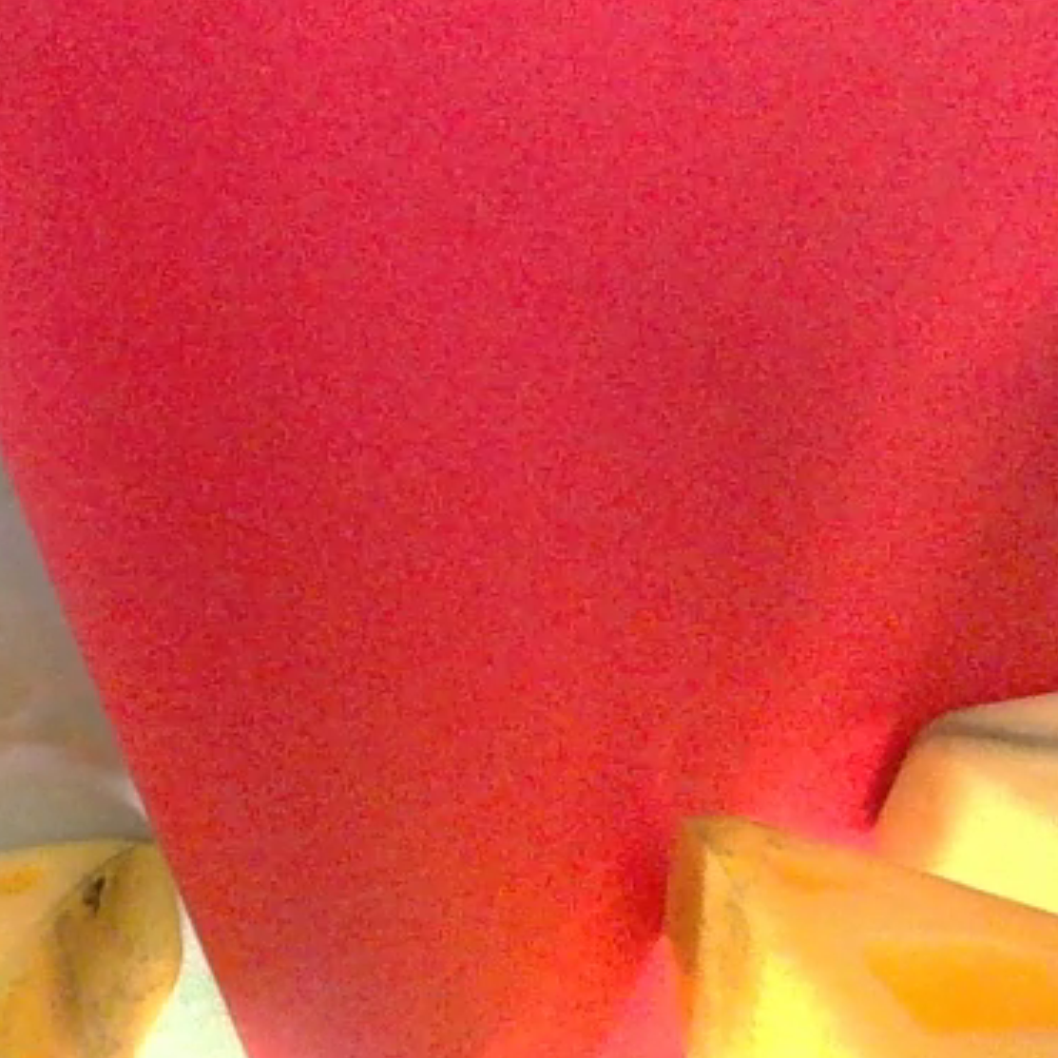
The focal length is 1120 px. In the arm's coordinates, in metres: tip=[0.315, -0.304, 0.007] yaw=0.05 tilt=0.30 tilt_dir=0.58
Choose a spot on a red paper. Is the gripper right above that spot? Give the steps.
Red paper: pixel (551, 243)
Spot straight below the gripper: (397, 800)
Gap right in the picture: about 0.008 m
Gap up in the picture: about 0.049 m
Picture right, in the arm's axes = (cos(yaw), sin(yaw)) = (cos(0.05), sin(0.05)) = (0.999, 0.050)
Picture up, in the arm's axes = (-sin(yaw), cos(yaw)) = (-0.050, 0.999)
Move = gap right * picture right + gap up * picture up = 0.008 * (0.999, 0.050) + 0.049 * (-0.050, 0.999) = (0.006, 0.049) m
New position = tip + move = (0.315, -0.304) + (0.006, 0.049) = (0.321, -0.255) m
Distance to move = sqrt(0.006^2 + 0.049^2) = 0.049 m
Lined up (within 0.02 m)? 0.049 >= 0.02, so no
